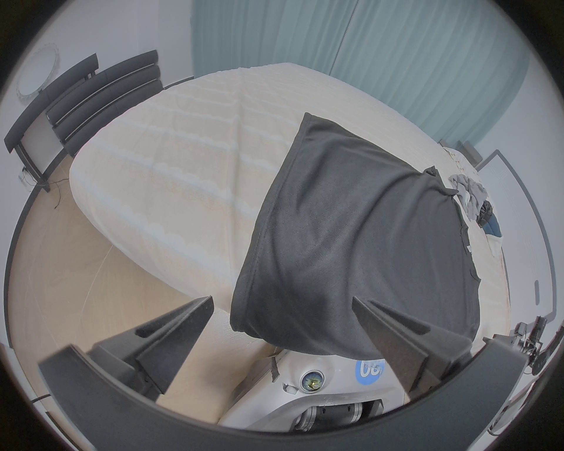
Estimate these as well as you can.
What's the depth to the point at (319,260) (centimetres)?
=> 15.8 centimetres
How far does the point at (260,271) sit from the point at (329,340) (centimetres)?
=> 10.3 centimetres
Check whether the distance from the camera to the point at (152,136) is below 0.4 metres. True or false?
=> true
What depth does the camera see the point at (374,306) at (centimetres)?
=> 7.3 centimetres
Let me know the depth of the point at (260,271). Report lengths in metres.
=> 0.144 metres
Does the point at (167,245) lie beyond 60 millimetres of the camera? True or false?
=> true
